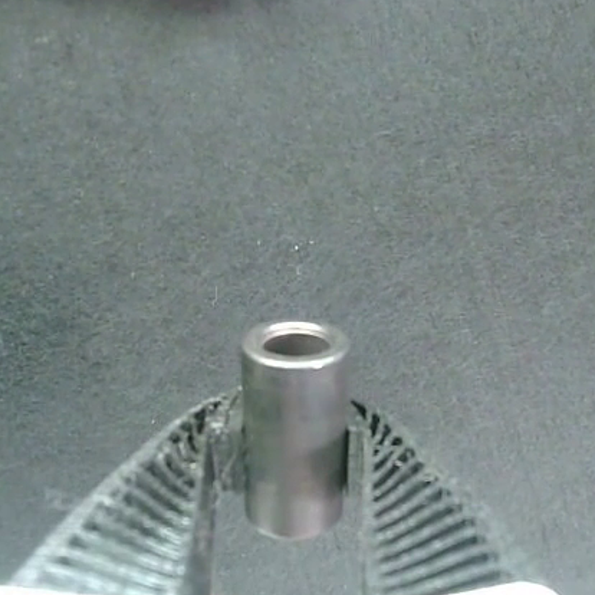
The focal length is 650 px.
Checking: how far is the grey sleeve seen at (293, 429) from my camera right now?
Maybe 11.6 centimeters.
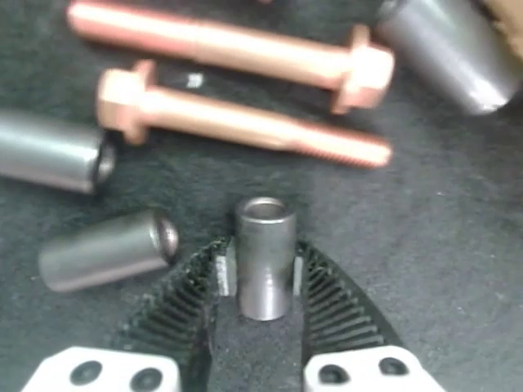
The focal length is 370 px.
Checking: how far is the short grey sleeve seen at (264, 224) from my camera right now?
Maybe 11.1 centimeters.
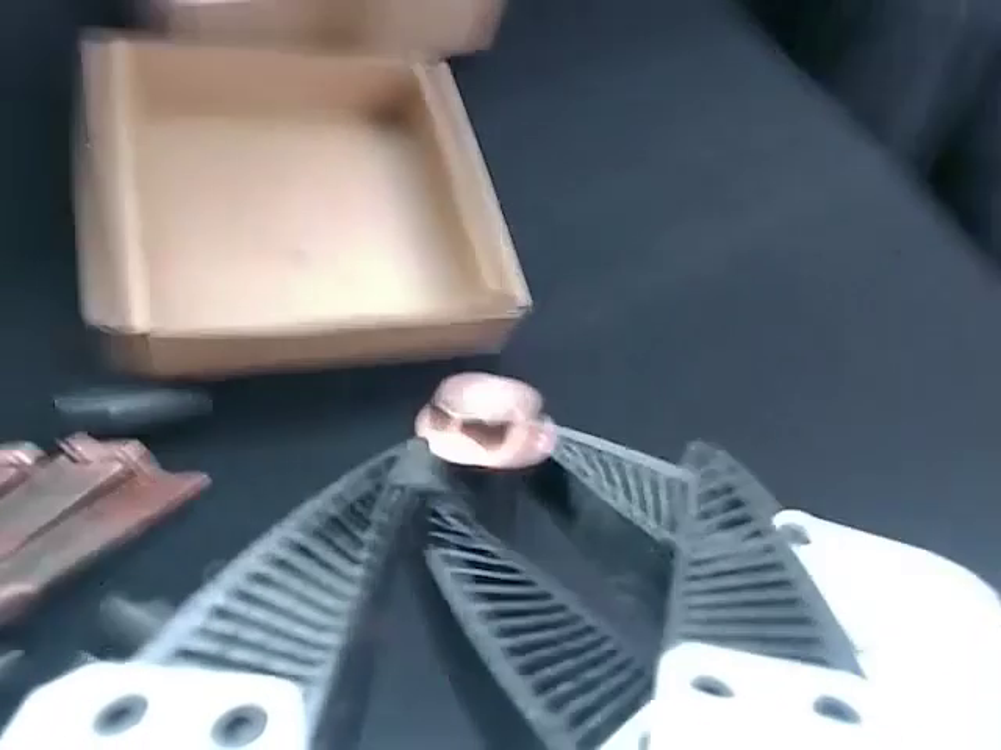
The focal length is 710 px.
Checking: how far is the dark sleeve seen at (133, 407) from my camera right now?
Maybe 25.0 centimeters.
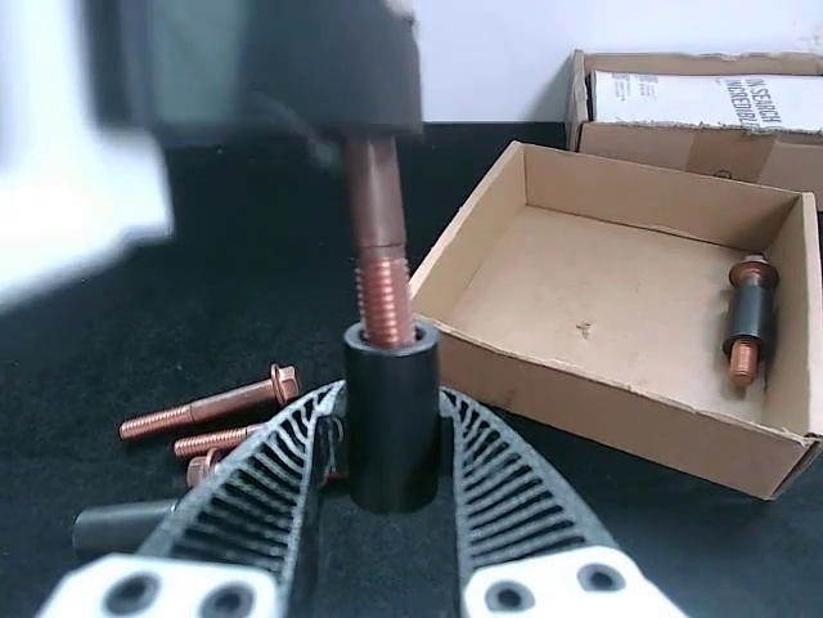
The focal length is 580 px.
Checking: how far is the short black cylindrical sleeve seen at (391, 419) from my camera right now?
Maybe 11.0 centimeters.
